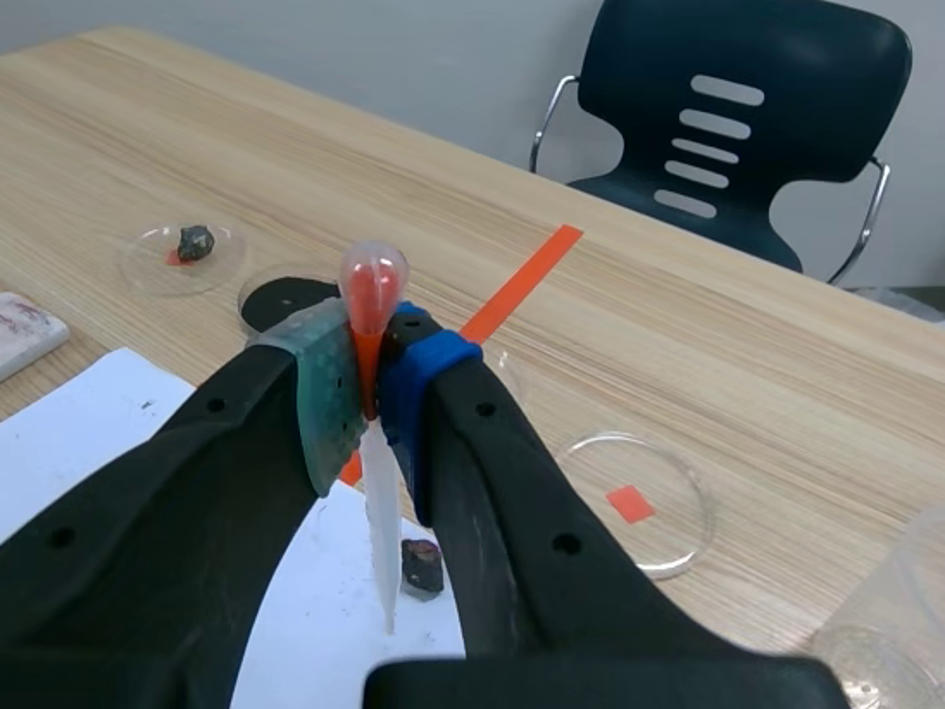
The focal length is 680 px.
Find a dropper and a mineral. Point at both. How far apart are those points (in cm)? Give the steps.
Dropper: at (385, 545), depth ~ 14.7 cm
Mineral: at (421, 564), depth ~ 32.0 cm
Offset in the image plane ~ 6.8 cm
Depth offset = 32.0 - 14.7 = 17.3 cm
Distance = sqrt(offset in the image plane**2 + depth offset**2) = sqrt(6.8**2 + 17.3**2) = 18.6 cm
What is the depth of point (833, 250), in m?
1.57
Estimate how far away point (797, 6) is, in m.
0.95
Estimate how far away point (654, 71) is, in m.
1.06
